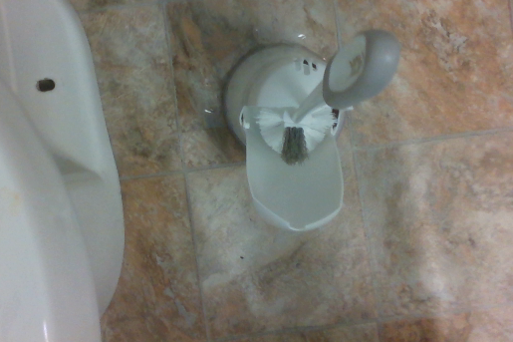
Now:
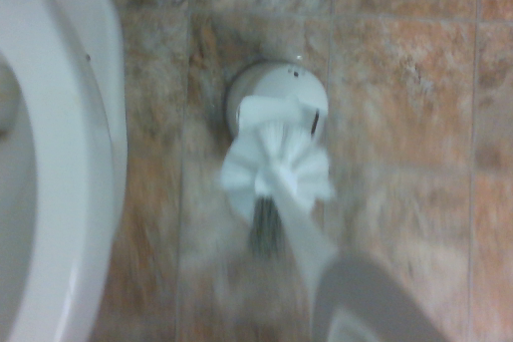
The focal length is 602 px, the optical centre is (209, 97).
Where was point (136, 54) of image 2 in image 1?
[110, 61]
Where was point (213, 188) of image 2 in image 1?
[226, 199]
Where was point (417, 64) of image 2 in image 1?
[443, 18]
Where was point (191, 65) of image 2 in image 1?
[176, 68]
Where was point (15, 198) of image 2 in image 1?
out of view
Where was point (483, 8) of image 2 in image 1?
out of view
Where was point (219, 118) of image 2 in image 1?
[219, 119]
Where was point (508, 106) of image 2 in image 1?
out of view
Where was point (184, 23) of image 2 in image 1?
[159, 15]
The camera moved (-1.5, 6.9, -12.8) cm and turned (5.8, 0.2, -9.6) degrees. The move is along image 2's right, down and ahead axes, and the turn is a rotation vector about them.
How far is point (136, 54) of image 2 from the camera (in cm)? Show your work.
Same point in image 1: (110, 61)
Lens distortion: small
Without the rotation = (110, 61) rotated by (-5.8, -0.2, 9.6) degrees = (110, 106)
Disparity in y = 106 - 54 = 52 px
Pixels from centre = 106 - 97 = 9 px
Depth = (focal length · move down - pixels from centre · move ahead) / disparity = (602 · 6.9 - 9 · (-12.8)) / 52 = (4153.8 - (-115.2)) / 52 = 4269 / 52 = 82.1 cm
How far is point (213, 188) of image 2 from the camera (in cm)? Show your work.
Same point in image 1: (226, 199)
Lens distortion: small
Without the rotation = (226, 199) rotated by (-5.8, -0.2, 9.6) degrees = (201, 264)
Disparity in y = 264 - 188 = 76 px
Pixels from centre = 264 - 97 = 167 px
Depth = (focal length · move down - pixels from centre · move ahead) / disparity = (602 · 6.9 - 167 · (-12.8)) / 76 = (4153.8 - (-2137.6)) / 76 = 6291.4 / 76 = 82.8 cm
